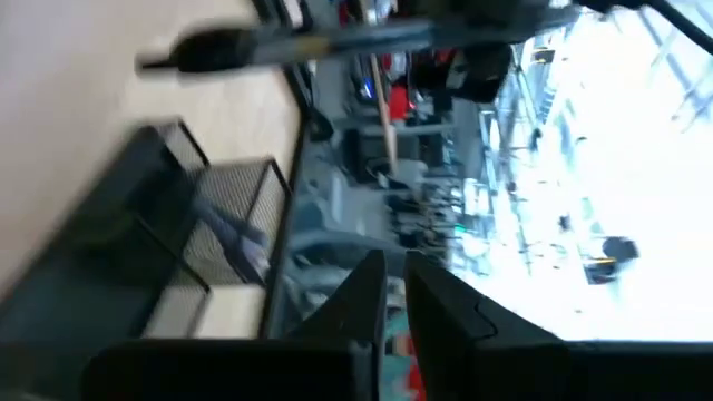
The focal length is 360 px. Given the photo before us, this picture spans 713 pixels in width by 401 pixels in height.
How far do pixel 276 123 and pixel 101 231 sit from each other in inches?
15.08

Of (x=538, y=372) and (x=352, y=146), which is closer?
(x=538, y=372)

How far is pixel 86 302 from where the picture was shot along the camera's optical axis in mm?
241

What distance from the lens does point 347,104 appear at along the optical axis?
4.582 meters

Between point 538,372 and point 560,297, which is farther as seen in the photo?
point 560,297

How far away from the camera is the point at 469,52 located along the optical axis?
214 mm

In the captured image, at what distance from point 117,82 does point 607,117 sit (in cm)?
421.8

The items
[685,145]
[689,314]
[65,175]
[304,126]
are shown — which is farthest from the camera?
[685,145]

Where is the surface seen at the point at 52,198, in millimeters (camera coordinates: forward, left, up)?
(227, 195, 2)

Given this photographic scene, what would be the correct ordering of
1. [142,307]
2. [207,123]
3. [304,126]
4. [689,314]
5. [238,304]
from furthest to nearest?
[689,314] → [304,126] → [238,304] → [207,123] → [142,307]

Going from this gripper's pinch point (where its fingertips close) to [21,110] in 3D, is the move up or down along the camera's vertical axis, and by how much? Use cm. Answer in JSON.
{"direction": "up", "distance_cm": 7.3}

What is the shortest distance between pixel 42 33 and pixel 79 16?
3.5 cm

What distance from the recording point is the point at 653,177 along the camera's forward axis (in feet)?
10.130

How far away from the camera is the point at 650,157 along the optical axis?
10.327ft

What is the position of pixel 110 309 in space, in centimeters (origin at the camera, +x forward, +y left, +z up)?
(26.0, 18.1, -7.8)

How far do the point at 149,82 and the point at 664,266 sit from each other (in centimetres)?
372.5

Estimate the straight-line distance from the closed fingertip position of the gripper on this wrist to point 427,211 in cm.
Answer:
406.3

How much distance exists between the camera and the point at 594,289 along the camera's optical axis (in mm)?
3180

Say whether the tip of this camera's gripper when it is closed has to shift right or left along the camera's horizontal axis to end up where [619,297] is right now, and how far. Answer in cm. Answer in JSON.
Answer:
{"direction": "right", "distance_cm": 221.5}

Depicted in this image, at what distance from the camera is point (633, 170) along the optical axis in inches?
126.73

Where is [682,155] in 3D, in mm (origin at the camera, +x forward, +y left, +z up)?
(2975, -2703, 389)

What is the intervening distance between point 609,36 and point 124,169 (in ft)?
15.376

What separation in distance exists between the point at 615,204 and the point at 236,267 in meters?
3.871

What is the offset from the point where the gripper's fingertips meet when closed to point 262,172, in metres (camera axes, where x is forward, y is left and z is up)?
(0.197, 0.092, 0.044)

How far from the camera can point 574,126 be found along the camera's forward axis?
3.721m

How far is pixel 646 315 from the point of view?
2830 millimetres

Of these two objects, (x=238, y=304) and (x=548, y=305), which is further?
(x=548, y=305)
